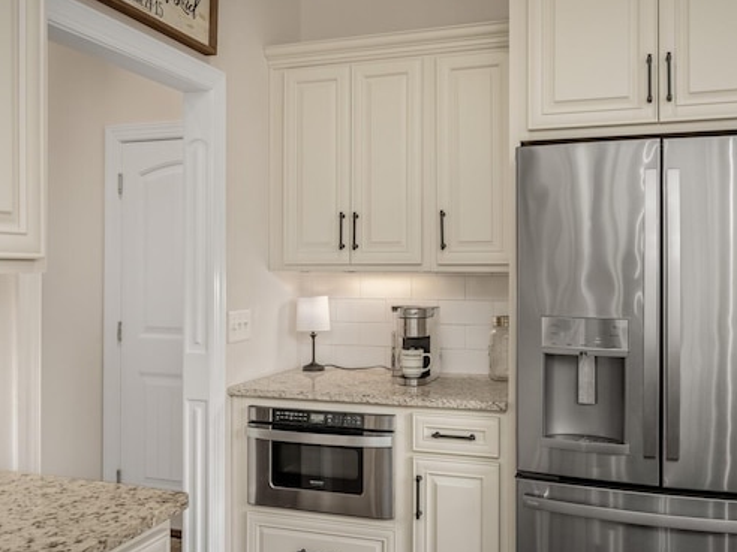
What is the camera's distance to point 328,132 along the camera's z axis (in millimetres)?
3167

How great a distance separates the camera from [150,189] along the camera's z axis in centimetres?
387

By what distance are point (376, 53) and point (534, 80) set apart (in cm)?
83

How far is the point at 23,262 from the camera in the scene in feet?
5.17

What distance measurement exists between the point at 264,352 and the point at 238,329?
256 mm

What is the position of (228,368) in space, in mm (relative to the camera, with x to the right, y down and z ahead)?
(-549, 364, 2903)

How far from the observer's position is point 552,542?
92.5 inches

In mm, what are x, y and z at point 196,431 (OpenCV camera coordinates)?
(-658, 598, 2844)

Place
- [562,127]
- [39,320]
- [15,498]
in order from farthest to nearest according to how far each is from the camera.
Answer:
[562,127]
[39,320]
[15,498]

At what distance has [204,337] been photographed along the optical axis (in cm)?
282

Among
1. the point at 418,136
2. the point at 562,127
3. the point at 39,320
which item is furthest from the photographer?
the point at 418,136

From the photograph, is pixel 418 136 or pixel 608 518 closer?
pixel 608 518

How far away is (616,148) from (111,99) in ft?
8.93

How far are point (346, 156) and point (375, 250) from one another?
16.7 inches

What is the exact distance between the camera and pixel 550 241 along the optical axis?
2.35 meters

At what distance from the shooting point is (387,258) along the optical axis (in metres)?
3.07

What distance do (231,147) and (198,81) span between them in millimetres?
307

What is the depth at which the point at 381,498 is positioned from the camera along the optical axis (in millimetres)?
2707

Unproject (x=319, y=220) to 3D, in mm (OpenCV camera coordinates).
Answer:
(-209, -239, 3178)

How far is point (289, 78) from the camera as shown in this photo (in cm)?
322

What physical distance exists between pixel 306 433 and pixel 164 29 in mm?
1527

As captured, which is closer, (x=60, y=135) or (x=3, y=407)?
(x=3, y=407)

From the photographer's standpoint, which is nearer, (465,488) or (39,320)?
(39,320)
